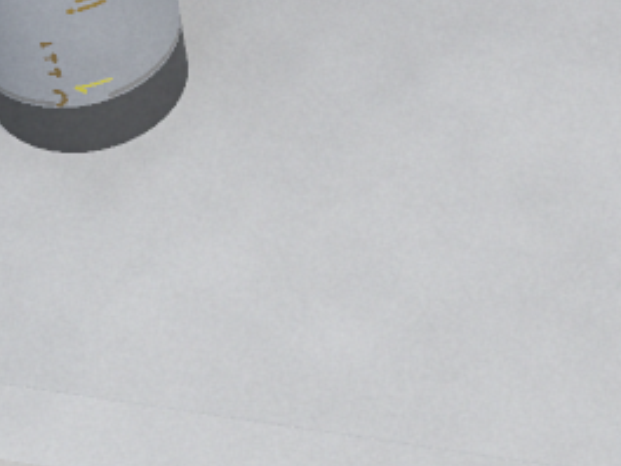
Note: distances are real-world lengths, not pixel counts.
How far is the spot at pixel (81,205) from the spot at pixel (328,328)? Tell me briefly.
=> approx 0.064 metres
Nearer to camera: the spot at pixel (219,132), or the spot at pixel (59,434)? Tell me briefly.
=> The spot at pixel (59,434) is closer.
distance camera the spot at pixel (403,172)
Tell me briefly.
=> 0.332 metres or so.
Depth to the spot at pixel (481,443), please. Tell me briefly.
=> Roughly 0.289 metres from the viewpoint.
